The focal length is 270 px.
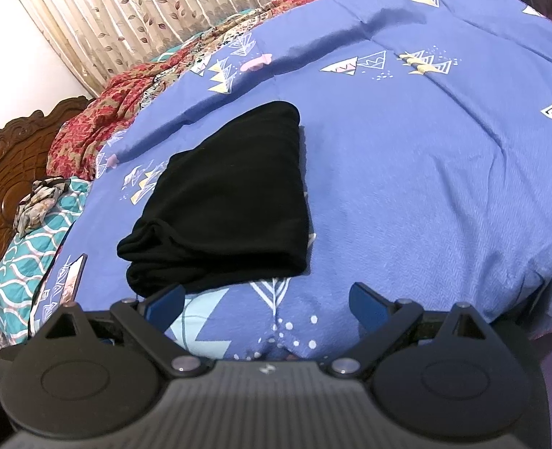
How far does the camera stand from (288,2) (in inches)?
27.88

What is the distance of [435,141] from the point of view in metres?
0.235

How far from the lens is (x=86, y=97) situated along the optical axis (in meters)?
1.286

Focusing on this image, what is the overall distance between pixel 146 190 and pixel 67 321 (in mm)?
493

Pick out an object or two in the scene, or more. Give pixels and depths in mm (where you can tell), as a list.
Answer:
- red patterned blanket (108, 111): 885 mm
- teal pillow (29, 242)
- carved wooden headboard (14, 148)

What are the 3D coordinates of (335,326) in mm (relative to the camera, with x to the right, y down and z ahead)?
(44, 75, 188)

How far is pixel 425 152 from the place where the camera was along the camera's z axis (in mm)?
234

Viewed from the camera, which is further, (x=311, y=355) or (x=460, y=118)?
(x=460, y=118)

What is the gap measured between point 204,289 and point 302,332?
114 millimetres

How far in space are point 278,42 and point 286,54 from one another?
2.14 inches

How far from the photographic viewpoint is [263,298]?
0.230 m

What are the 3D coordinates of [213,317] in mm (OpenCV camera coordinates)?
(-58, 86, 237)

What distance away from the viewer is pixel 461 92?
25.2 centimetres

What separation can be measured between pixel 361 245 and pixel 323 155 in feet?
0.459

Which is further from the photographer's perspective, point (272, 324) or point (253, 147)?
point (253, 147)

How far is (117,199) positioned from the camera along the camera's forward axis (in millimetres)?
584

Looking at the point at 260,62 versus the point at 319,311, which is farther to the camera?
the point at 260,62

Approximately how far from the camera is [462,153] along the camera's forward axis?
0.680 feet
